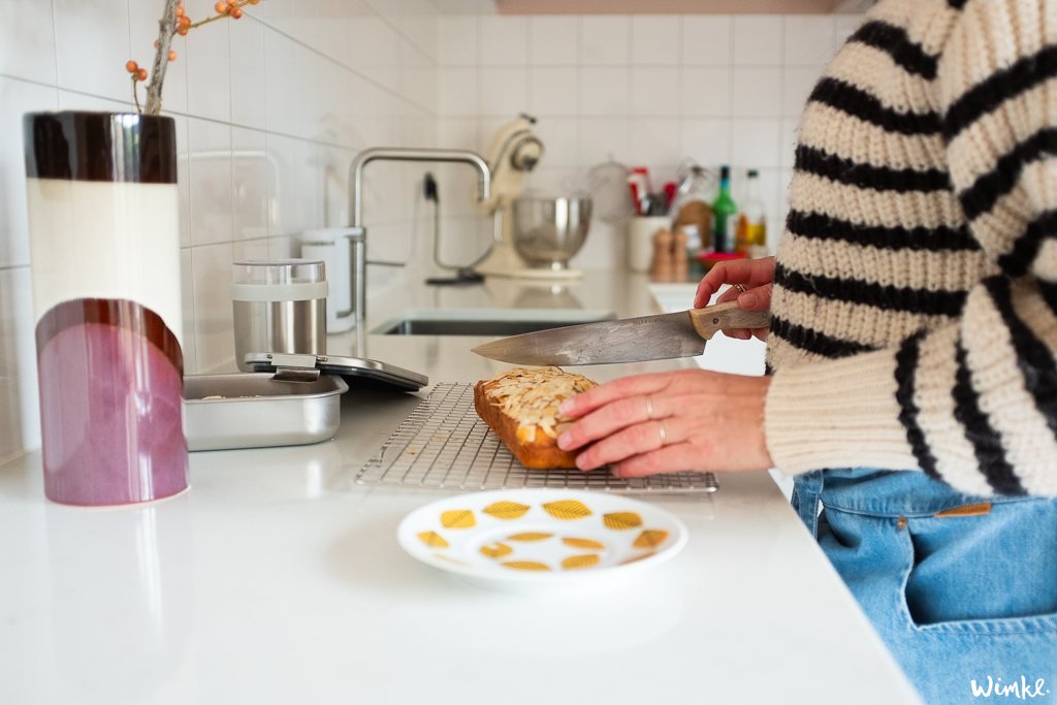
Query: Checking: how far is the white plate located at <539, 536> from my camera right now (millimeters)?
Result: It's roughly 1208 mm from the lens.
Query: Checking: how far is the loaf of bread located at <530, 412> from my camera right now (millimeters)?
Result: It's roughly 1372 mm from the lens.
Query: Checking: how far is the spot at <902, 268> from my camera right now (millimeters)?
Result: It's roughly 1314 mm from the lens.
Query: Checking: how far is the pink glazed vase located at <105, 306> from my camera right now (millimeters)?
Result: It's roughly 1245 mm from the lens.
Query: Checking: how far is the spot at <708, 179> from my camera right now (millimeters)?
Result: It's roughly 3784 mm from the lens.
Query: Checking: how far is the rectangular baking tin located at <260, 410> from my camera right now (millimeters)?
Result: It's roughly 1437 mm from the lens.
